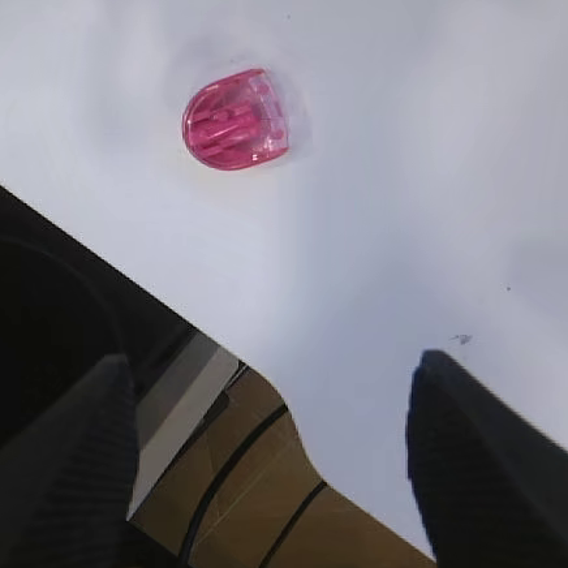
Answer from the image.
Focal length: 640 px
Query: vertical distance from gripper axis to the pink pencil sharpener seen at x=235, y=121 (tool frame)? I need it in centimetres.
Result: up 1.1 cm
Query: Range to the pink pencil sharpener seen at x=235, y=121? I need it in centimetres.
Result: around 25.1 cm
